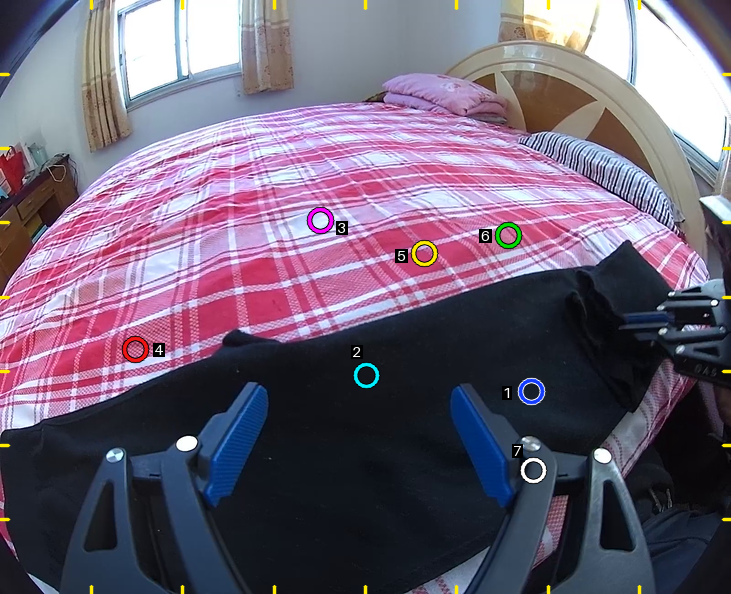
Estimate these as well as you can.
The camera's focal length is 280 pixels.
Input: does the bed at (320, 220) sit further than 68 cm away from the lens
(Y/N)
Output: N
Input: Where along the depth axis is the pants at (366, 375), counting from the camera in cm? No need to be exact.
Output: 15 cm
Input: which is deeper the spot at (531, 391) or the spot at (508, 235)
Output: The spot at (508, 235)
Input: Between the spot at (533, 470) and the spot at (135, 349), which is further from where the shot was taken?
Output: The spot at (135, 349)
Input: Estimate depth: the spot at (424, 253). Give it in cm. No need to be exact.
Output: 24 cm
